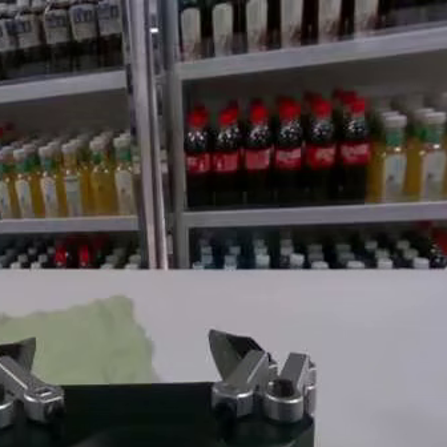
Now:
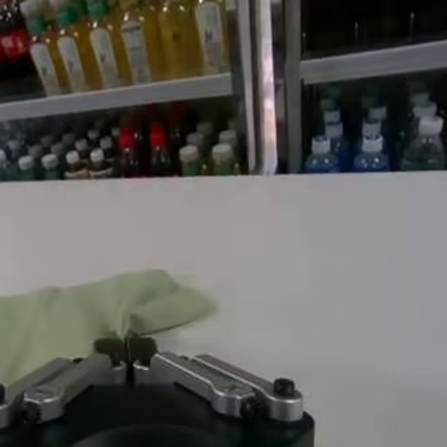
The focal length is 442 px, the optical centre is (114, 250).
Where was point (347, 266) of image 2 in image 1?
[184, 303]
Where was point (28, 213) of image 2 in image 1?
[19, 284]
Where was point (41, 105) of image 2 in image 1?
out of view
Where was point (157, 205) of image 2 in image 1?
[97, 281]
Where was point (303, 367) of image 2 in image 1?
[162, 335]
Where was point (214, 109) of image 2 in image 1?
[126, 240]
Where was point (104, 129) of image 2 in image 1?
[41, 248]
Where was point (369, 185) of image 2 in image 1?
[199, 274]
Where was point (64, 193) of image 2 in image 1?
[40, 275]
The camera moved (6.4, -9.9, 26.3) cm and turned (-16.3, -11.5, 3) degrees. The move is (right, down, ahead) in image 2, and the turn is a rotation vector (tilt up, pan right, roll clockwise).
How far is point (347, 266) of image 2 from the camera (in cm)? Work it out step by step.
Match in image 1: (184, 303)
Lens distortion: small
Corrected for the turn = (184, 303) rotated by (16.3, 11.5, -3) degrees = (280, 169)
Parallax in y = 169 - 266 = -97 px
Pixels from centre = 169 - 250 = -81 px
Depth = (focal length * move down - pixels from centre * move ahead) / parallax = (442 * (-9.9) - (-81) * 26.3) / (-97) = (-4375.8 - (-2130.3)) / (-97) = -2245.5 / (-97) = 23.1 cm
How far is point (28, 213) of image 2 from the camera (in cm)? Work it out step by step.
Match in image 1: (19, 284)
Lens distortion: small
Corrected for the turn = (19, 284) rotated by (16.3, 11.5, -3) degrees = (107, 160)
Parallax in x = 107 - 28 = 79 px
Pixels from centre = 107 - 114 = -7 px
Depth = (focal length * move right - pixels from centre * move ahead) / parallax = (442 * 6.4 - (-7) * 26.3) / 79 = (2828.8 - (-184.1)) / 79 = 3012.9 / 79 = 38.1 cm
